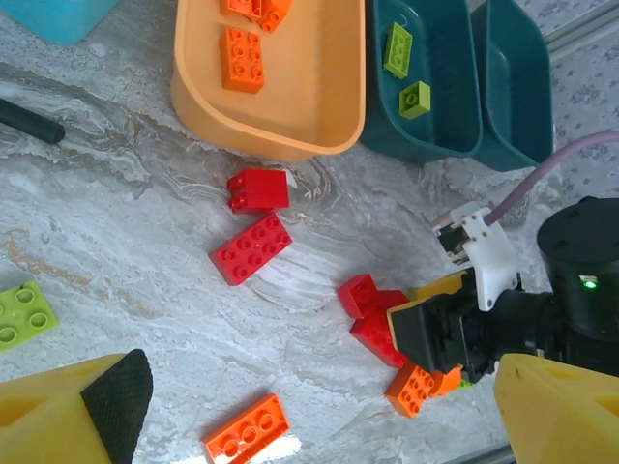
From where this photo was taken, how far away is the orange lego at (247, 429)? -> Somewhere near 29.5 centimeters.
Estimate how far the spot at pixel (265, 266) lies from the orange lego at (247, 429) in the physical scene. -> Just about 13.1 centimeters.
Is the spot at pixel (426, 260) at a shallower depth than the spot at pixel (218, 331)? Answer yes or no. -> no
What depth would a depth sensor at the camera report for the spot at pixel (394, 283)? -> The spot at pixel (394, 283) sits about 41.6 centimeters away.
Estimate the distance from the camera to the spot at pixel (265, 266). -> Estimated at 33.4 centimeters.
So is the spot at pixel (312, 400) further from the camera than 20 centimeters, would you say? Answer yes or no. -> yes
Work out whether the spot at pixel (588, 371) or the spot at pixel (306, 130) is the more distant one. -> The spot at pixel (306, 130) is the more distant one.
